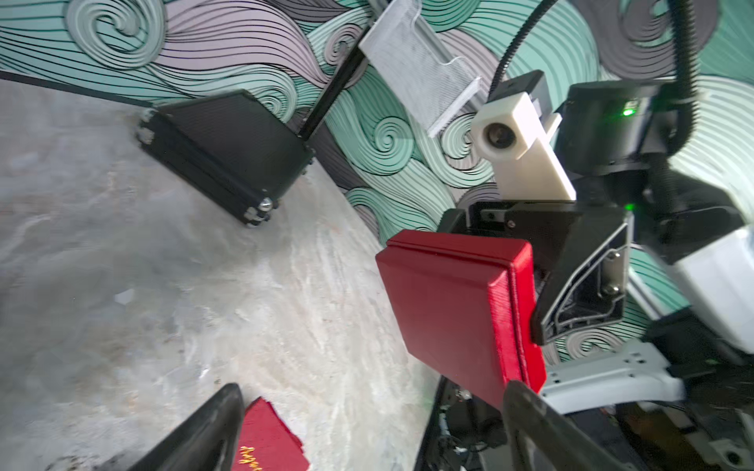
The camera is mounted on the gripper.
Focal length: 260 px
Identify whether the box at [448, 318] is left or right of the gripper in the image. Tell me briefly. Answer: Aligning the TCP with the box at [448, 318] requires a shift to the right.
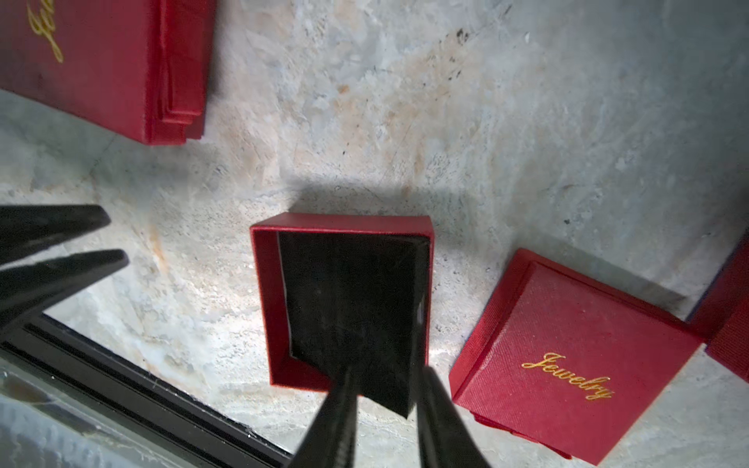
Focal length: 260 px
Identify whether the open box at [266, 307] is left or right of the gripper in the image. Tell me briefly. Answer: Aligning the TCP with the open box at [266, 307] requires a shift to the left.
